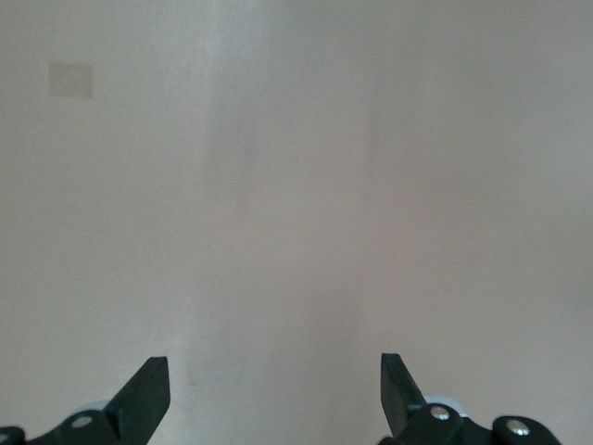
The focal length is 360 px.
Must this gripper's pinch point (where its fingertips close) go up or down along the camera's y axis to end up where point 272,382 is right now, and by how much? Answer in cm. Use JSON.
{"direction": "down", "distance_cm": 7.1}

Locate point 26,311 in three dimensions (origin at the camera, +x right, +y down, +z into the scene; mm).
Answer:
(-207, 65, 270)

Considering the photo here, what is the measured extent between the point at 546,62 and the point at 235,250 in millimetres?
316

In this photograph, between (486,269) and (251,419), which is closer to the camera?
(251,419)

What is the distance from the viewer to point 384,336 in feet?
1.040

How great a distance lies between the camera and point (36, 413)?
0.913 ft

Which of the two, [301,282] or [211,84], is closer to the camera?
[211,84]

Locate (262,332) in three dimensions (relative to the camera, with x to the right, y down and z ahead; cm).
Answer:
(-3.1, 8.8, 30.0)

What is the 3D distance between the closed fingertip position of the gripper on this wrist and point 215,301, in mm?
140

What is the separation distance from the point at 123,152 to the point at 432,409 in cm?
26.2

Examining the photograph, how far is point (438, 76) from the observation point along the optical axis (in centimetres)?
30.1

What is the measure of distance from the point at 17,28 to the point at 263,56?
173 millimetres

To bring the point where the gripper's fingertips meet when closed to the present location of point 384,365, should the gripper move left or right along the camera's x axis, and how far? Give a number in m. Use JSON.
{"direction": "right", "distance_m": 0.044}

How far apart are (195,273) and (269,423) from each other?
14.5 centimetres

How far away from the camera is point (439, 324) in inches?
12.75

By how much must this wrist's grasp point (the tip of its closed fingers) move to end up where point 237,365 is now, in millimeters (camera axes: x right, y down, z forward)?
(-41, 54, 135)

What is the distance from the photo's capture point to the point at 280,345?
11.93 inches

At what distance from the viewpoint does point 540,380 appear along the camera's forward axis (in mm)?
346

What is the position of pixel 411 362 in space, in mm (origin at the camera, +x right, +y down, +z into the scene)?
(102, 123, 323)

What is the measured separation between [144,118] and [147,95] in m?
0.017

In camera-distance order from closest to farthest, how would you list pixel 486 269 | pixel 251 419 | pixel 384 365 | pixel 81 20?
pixel 384 365 → pixel 81 20 → pixel 251 419 → pixel 486 269

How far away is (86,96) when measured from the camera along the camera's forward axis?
0.861 ft

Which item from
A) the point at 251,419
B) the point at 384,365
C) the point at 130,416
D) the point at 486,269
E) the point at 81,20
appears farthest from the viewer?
the point at 486,269

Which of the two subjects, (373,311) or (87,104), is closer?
(87,104)

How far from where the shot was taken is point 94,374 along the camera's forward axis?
282 mm

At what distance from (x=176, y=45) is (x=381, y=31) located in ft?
0.532

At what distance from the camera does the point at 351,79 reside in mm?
290
